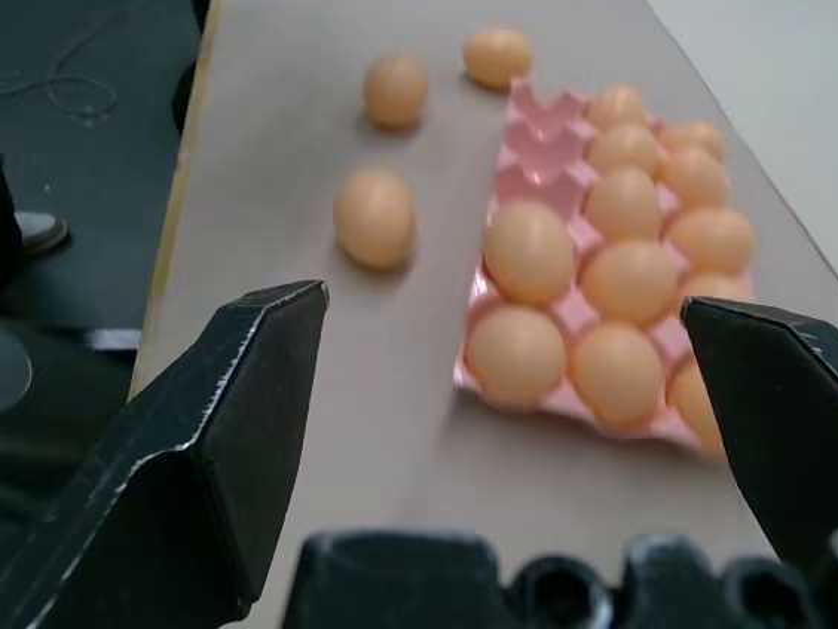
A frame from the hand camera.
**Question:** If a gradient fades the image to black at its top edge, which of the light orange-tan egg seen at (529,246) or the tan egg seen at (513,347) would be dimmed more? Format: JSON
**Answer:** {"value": "the light orange-tan egg"}

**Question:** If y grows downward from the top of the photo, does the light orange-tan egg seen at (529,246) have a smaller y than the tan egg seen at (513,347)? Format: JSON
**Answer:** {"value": "yes"}

